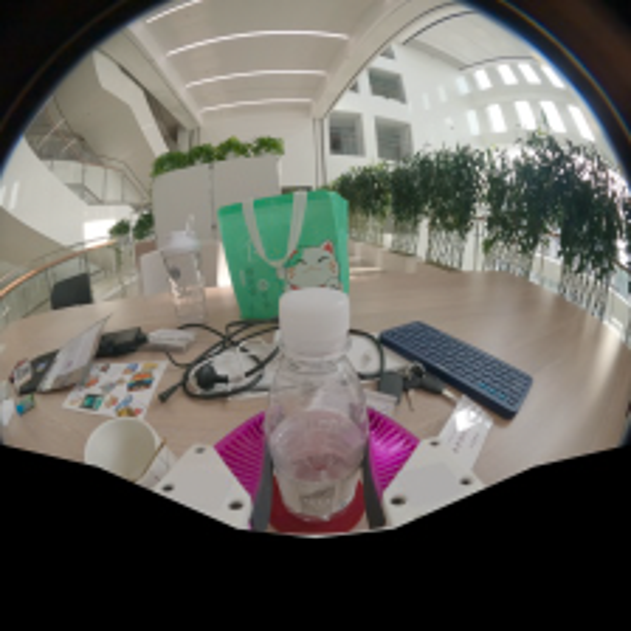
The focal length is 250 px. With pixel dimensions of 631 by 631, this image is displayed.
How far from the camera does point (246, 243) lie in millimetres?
453

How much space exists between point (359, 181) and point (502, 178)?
9.165 ft

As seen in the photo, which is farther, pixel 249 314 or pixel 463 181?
pixel 463 181

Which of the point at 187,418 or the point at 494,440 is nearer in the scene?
the point at 494,440

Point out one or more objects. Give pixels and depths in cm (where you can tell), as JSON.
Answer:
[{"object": "wooden table", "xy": [522, 325], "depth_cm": 44.7}, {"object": "green bag", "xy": [285, 249], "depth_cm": 45.1}, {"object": "clear plastic water bottle", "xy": [314, 401]}, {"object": "dark keyboard", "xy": [457, 364], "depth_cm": 31.0}, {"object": "clear glass", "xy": [187, 269]}, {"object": "white cup", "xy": [122, 446]}]

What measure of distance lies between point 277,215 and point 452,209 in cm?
251.8

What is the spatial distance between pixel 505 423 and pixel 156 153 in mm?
7759

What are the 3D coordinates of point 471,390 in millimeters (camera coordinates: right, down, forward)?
(201, 99, 262)

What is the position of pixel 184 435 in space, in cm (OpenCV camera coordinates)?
(-15.1, 13.8, 22.4)

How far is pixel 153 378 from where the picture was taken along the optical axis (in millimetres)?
317

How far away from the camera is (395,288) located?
0.721 meters

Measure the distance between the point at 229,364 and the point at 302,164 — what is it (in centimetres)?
764.7

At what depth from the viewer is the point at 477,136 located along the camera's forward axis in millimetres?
3428

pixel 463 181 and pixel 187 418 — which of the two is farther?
pixel 463 181

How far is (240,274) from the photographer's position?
47.8cm

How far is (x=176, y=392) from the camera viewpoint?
293mm

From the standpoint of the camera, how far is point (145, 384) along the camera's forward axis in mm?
301

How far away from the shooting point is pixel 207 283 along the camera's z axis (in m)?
0.876
